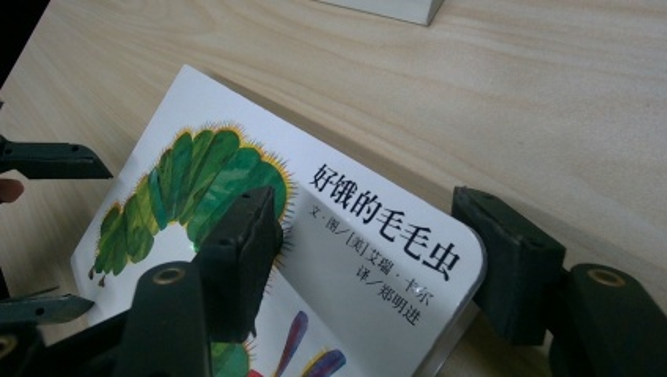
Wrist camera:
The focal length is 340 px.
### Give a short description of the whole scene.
A children's book with a caterpillar illustration and a Chinese title lies on a light wooden table. Dark gripper fingers reach in from the left, bottom and right of the view. Part of another white object shows at the top edge.

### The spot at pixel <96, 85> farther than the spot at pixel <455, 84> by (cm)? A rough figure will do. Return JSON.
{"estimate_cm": 14}

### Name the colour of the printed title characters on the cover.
Black

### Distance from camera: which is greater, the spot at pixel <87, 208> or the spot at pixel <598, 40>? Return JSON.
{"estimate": "spot at pixel <87, 208>"}

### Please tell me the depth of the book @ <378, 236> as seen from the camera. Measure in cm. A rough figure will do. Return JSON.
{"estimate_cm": 9}

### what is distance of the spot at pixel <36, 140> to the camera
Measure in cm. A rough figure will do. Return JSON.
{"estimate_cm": 29}

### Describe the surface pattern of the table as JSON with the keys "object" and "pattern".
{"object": "table", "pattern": "wood grain"}

